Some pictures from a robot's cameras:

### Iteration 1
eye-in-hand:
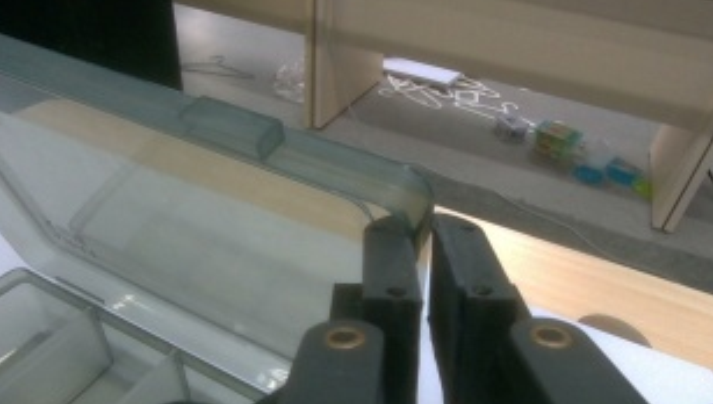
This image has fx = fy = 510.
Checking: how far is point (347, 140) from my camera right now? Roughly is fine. Roughly 180 centimetres from the viewpoint.

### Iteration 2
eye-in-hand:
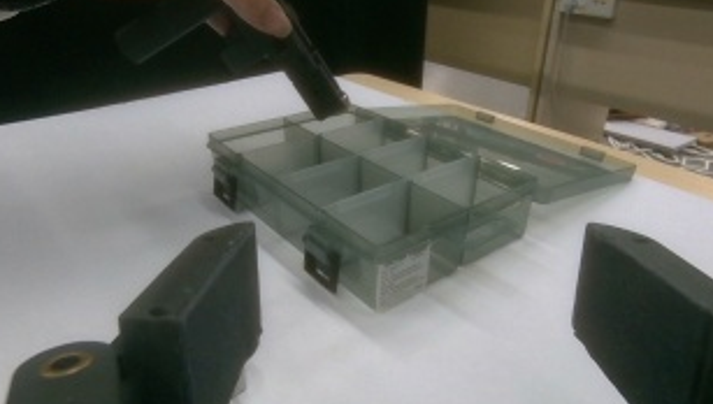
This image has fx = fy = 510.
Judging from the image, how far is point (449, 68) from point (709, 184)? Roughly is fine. It's about 171 centimetres.

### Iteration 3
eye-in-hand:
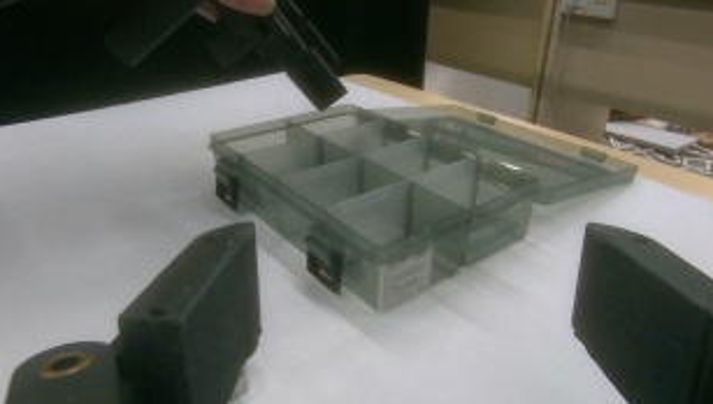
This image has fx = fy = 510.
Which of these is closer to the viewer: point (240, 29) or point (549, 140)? Point (240, 29).
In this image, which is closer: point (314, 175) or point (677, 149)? Point (314, 175), by the look of it.

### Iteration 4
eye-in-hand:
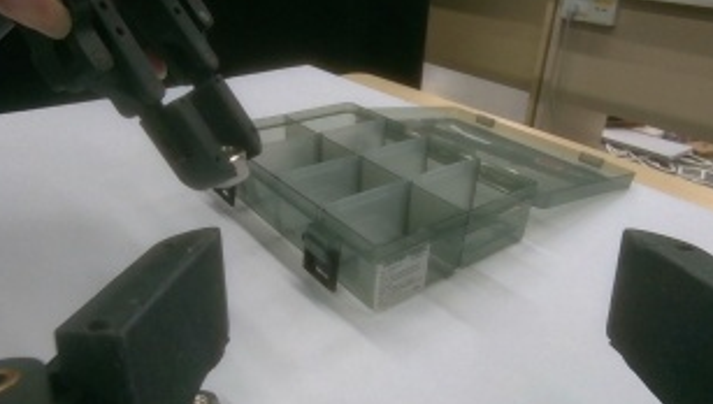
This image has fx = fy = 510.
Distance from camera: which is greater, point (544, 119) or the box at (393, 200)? Point (544, 119) is the more distant one.

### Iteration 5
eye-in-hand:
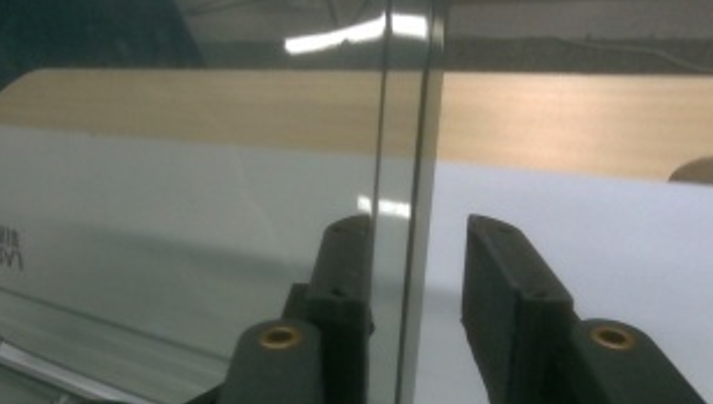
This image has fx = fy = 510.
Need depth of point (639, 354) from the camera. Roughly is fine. Maybe 6 centimetres.

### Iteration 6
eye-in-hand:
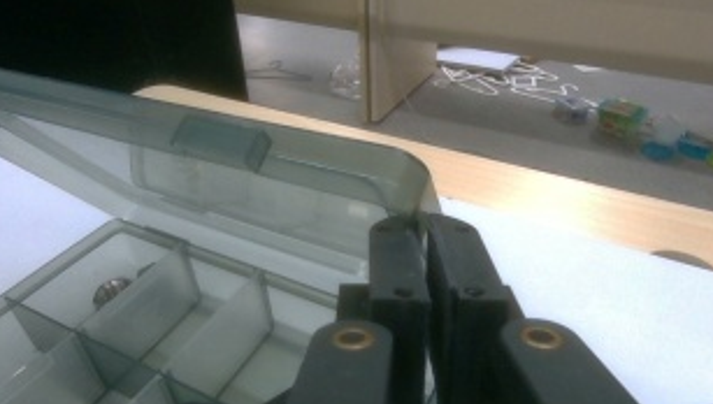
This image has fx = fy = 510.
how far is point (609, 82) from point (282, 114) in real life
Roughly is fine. That's roughly 201 centimetres.
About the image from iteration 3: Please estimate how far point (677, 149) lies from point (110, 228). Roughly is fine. Around 236 centimetres, point to point.
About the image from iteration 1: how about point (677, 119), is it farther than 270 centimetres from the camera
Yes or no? No.
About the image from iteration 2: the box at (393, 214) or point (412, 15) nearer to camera Closer: the box at (393, 214)
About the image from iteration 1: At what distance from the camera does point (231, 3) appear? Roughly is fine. Somewhere near 172 centimetres.
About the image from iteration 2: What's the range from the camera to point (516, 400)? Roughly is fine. 21 centimetres, roughly.
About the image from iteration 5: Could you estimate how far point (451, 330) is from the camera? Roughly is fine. About 18 centimetres.
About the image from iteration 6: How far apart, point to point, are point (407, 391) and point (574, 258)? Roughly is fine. About 25 centimetres apart.
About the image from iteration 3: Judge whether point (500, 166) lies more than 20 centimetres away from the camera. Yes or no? Yes.
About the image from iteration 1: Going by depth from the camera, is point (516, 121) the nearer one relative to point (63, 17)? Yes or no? No.
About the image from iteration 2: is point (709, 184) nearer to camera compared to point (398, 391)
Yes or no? No.
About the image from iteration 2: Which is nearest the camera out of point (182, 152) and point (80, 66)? Going with point (182, 152).
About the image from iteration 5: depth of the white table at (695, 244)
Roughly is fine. I'd estimate 18 centimetres.
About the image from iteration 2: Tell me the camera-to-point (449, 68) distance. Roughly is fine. Maybe 206 centimetres.
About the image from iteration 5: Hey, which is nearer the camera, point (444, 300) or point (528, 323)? I'd say point (528, 323).
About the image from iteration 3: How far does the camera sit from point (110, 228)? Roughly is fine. Roughly 33 centimetres from the viewpoint.
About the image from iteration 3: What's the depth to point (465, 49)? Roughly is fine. 195 centimetres.
